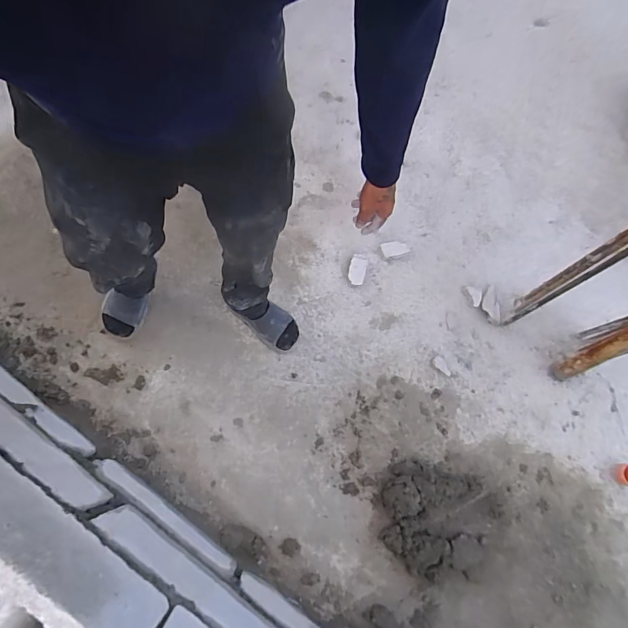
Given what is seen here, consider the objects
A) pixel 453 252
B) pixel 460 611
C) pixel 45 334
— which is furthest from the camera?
pixel 453 252

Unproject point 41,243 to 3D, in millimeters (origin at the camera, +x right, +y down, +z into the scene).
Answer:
(-814, -210, 1190)

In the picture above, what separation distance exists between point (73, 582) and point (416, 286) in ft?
3.430

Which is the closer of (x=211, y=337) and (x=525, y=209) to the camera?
(x=211, y=337)

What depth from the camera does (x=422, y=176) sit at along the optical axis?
1342 mm

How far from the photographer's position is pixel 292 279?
4.006ft

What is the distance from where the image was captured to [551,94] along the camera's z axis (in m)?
1.445

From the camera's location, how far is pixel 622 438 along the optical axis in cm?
113.5

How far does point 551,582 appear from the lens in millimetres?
1021

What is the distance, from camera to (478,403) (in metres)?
1.138

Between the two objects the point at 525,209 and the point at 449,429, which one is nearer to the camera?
the point at 449,429

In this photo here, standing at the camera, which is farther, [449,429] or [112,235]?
[449,429]

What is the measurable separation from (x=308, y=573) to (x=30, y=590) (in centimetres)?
71.9

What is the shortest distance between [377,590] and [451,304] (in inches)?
30.89

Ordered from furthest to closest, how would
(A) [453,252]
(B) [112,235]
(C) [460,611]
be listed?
(A) [453,252], (C) [460,611], (B) [112,235]

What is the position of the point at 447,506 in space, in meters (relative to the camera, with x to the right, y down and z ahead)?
(0.344, 0.498, 1.028)

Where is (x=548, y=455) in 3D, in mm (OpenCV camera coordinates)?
(656, 395, 1112)

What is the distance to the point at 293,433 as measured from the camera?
1073mm

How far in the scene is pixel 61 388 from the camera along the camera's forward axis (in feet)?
3.442

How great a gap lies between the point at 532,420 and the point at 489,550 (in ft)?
1.200

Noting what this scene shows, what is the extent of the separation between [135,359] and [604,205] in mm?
1514

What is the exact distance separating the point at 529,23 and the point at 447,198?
2.832 feet

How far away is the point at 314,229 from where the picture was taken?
4.168 feet
